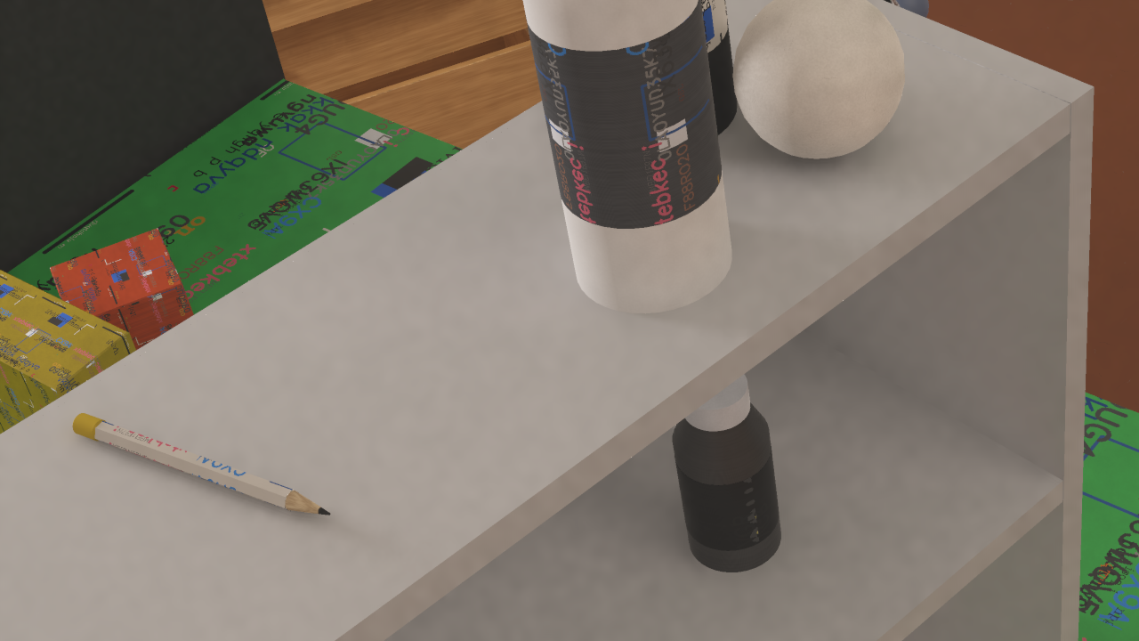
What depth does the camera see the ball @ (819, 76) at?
720 mm

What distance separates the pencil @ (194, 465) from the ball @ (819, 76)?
270 mm

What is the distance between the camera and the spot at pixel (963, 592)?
1029 mm

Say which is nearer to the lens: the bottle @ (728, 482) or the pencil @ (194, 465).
The pencil

